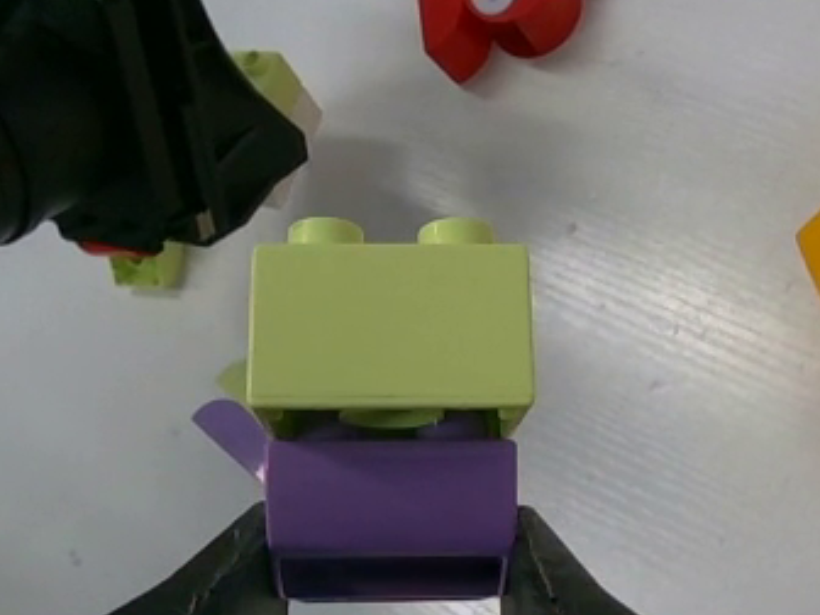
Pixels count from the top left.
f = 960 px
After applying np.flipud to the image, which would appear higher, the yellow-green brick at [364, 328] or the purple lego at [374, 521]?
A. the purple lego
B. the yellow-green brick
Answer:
A
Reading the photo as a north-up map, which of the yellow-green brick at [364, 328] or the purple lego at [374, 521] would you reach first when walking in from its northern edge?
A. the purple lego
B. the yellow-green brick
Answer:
B
